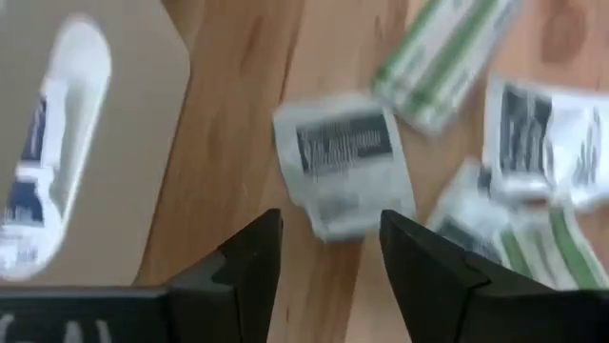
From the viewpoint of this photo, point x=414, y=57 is 12.9 cm away.
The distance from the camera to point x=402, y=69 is 12.8 cm.
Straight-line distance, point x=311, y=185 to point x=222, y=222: 3.9 cm.
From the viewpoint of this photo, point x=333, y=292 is 12.0 cm away.
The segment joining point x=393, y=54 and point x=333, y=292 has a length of 10.0 cm.
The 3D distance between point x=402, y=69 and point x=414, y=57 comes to 0.7 cm.
